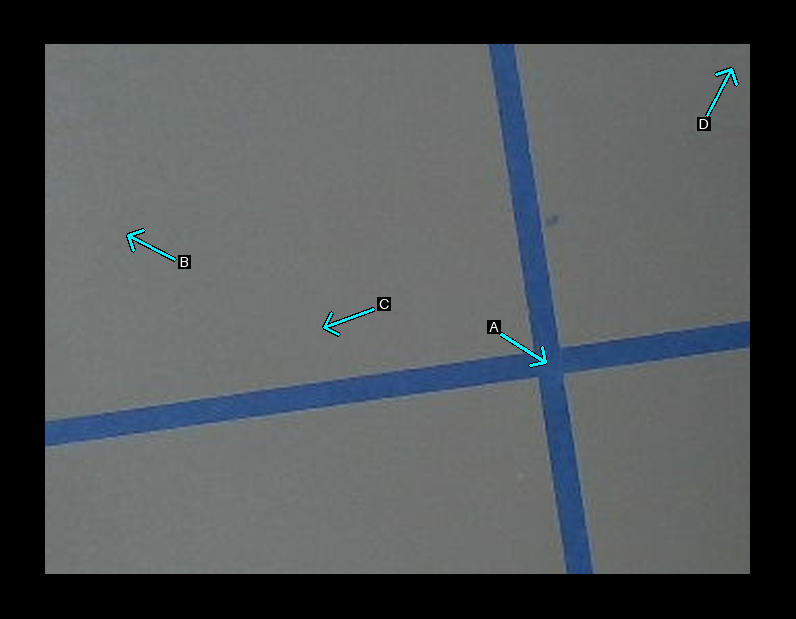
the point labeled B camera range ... 41 cm
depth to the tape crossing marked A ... 39 cm
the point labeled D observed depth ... 39 cm
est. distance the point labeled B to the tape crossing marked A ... 18 cm
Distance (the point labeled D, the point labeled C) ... 19 cm
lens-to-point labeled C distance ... 40 cm
